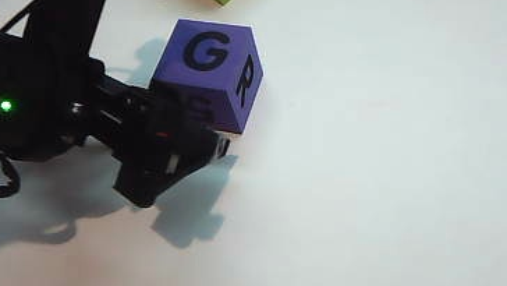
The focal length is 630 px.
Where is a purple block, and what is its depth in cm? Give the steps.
Position in the image: (209, 64)
Edges: (164, 52), (257, 87)
Size in the image = √((257 − 164)² + (87 − 52)²) = 99 px
Physical size ≈ 6.6 cm
Depth = focal length × physical size ÷ size in the image = 630 × 6.6 ÷ 99 = 42.0 cm
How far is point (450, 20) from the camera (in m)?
0.438
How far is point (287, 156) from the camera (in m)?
0.402
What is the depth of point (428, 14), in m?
0.444
